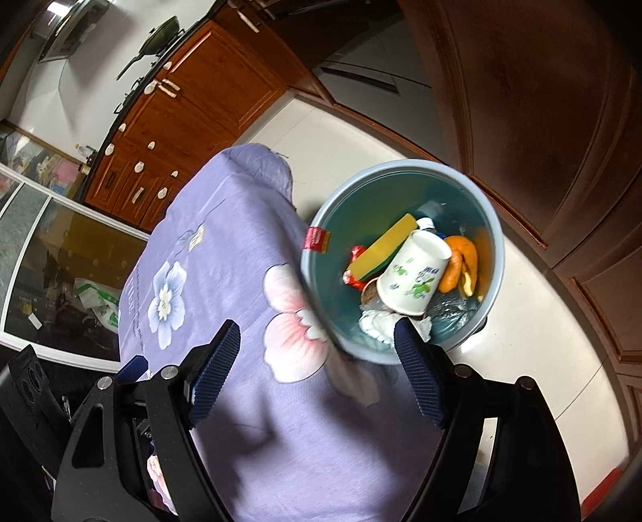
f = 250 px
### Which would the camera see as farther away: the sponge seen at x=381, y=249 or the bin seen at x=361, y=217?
The bin.

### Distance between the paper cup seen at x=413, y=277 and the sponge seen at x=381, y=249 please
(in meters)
About 0.068 meters.

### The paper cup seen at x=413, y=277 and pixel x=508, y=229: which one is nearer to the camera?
The paper cup seen at x=413, y=277.

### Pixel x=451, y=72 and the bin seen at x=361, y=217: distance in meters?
About 0.289 meters.

